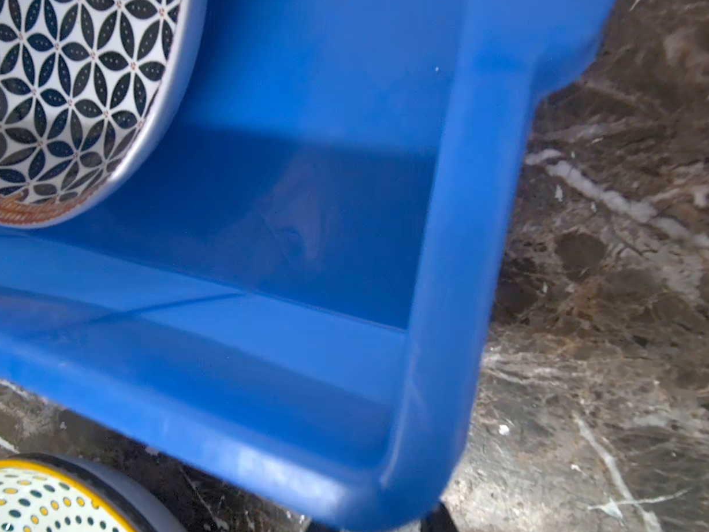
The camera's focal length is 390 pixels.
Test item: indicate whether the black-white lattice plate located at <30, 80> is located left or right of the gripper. left
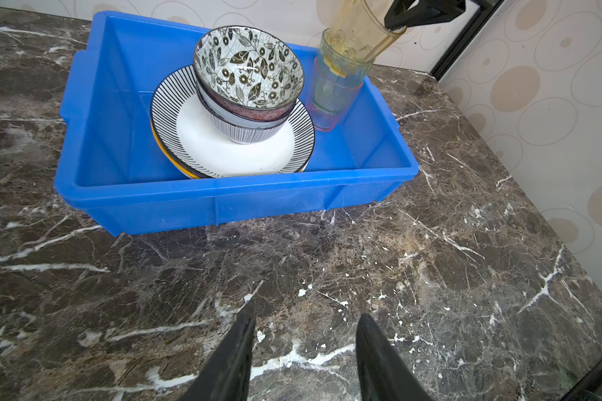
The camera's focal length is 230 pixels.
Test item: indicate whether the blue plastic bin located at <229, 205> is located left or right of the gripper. left
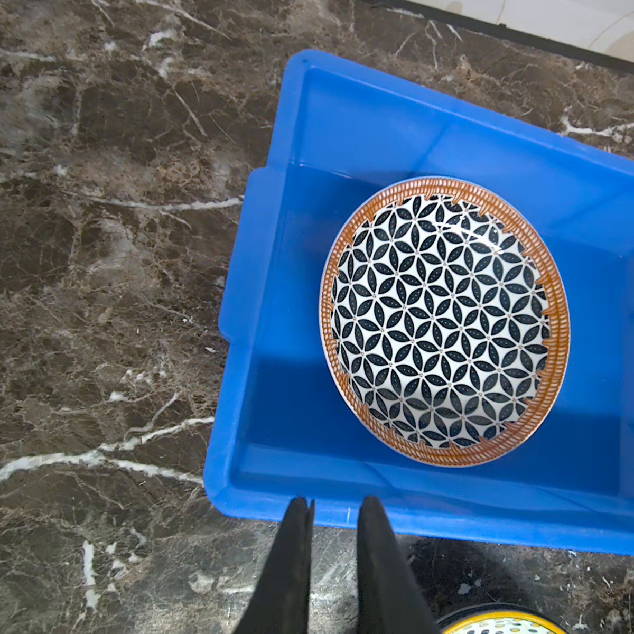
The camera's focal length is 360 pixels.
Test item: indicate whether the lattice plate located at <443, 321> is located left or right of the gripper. right
